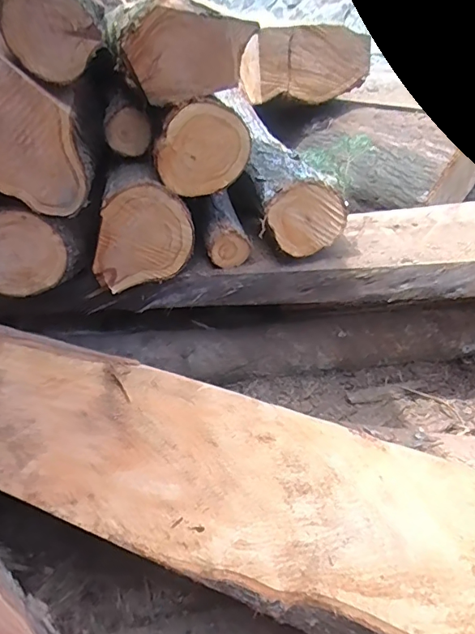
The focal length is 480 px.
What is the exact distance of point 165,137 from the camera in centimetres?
105.3

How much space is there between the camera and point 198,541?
2.307ft

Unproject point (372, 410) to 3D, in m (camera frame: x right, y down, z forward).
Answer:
(0.367, 0.255, 1.305)

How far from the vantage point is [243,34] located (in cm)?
106.0

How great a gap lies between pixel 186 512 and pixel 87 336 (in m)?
0.851

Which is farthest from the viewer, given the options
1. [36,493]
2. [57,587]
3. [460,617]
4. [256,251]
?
[256,251]

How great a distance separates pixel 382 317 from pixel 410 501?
2.663 feet

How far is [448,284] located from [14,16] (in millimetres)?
1054

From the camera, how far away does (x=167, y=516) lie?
72.8 cm

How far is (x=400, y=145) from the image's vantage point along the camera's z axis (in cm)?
144.7

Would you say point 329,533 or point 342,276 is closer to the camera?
point 329,533

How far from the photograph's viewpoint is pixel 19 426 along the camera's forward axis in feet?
2.827

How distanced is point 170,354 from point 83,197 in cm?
51.2

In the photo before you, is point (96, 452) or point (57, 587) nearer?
point (96, 452)

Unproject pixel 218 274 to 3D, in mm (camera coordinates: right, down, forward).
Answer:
(-47, -106, 1191)

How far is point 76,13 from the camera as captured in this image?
96.5 centimetres

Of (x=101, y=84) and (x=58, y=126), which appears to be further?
(x=101, y=84)

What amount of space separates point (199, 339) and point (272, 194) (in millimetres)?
509

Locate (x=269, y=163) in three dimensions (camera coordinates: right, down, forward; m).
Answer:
(0.081, -0.391, 1.220)

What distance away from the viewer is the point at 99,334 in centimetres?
144.3

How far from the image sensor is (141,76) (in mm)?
1006

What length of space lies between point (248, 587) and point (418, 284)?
728 mm

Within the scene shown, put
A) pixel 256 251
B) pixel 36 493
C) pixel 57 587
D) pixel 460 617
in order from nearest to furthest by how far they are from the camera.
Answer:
pixel 460 617 < pixel 36 493 < pixel 57 587 < pixel 256 251
